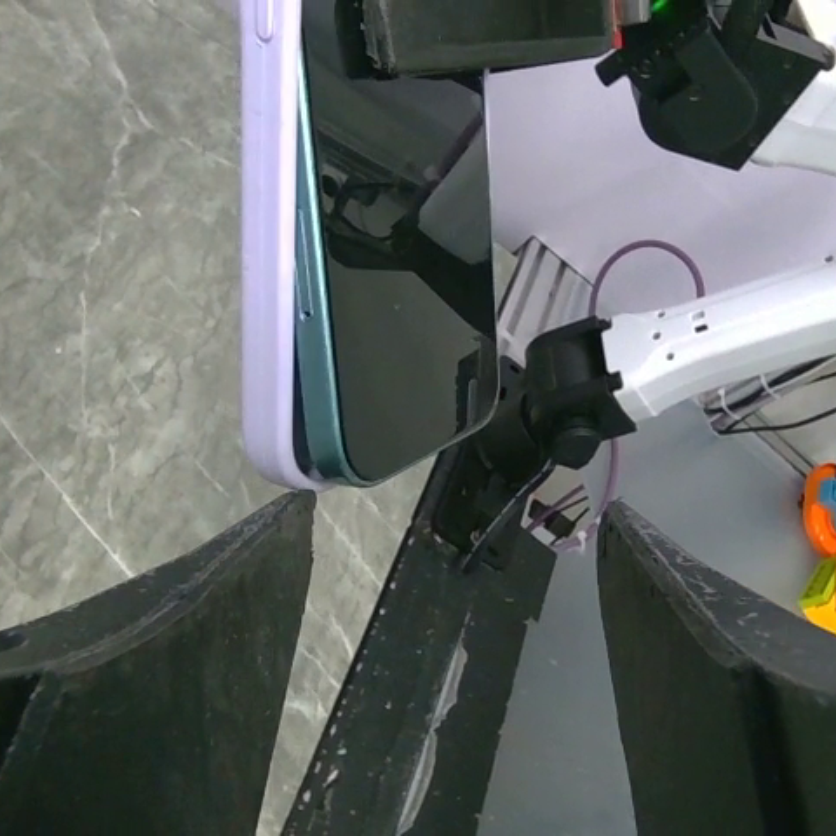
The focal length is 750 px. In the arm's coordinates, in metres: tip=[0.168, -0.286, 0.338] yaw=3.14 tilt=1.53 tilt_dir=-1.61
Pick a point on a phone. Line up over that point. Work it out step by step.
Phone: at (396, 279)
Where the gripper would land: (88, 773)
Offset right in the picture ≈ -0.025 m (measured in the arm's xy plane; from this camera angle, the point appears right of the landing spot)
Offset up in the picture ≈ 0.036 m
Picture right, in the arm's axes = (cos(yaw), sin(yaw)) = (cos(3.14), sin(3.14)) = (-1.000, 0.002)
Picture up, in the arm's axes = (-sin(yaw), cos(yaw)) = (-0.002, -1.000)
Move = offset right × picture right + offset up × picture up = -0.025 × (-1.000, 0.002) + 0.036 × (-0.002, -1.000) = (0.025, -0.036) m
Goal = tip + move = (0.168, -0.286) + (0.025, -0.036) = (0.193, -0.322) m
Length of the move = √(0.025² + (-0.036)²) = 0.044 m
Lined up to begin with (within 0.02 m)? 0.044 ≥ 0.02, so no
